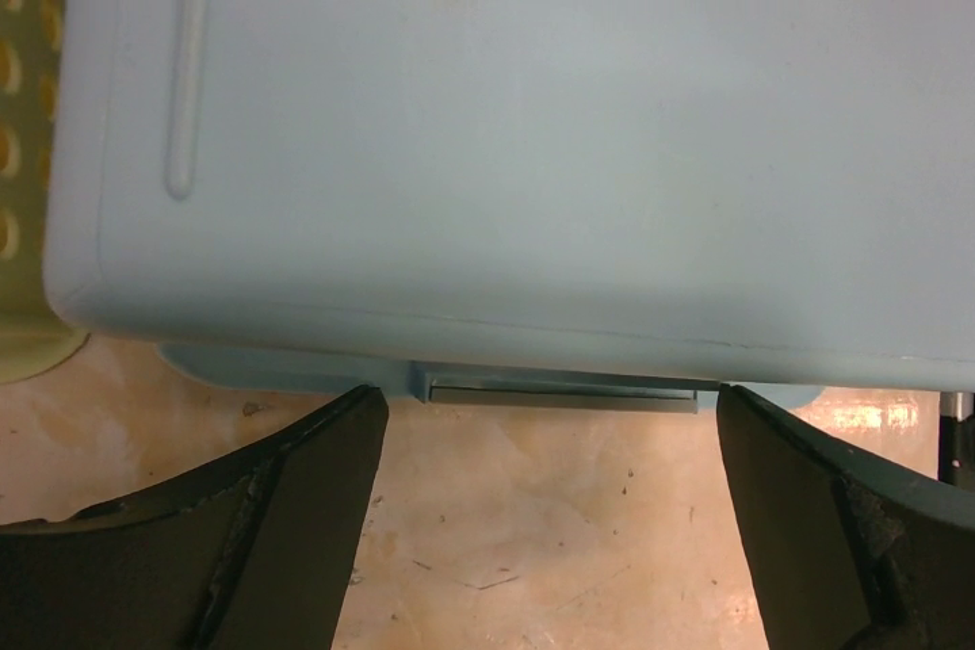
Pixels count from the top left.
Question: Which way to the yellow container near (2,202) from the tool tip, left or right?
Answer: Left, as far as I can tell.

